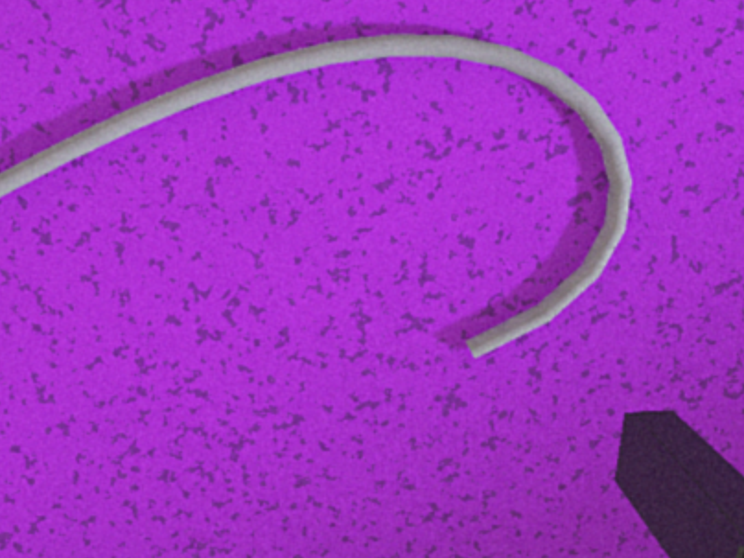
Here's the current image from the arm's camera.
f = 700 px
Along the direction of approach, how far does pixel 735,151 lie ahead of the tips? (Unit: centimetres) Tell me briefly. Roughly 12.2 centimeters ahead of the tips.
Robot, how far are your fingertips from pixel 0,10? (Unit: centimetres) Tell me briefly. 16.5 centimeters in a straight line.
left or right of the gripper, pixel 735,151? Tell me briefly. It's right for pixel 735,151.
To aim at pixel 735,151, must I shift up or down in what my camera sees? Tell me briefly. Nudge it up.
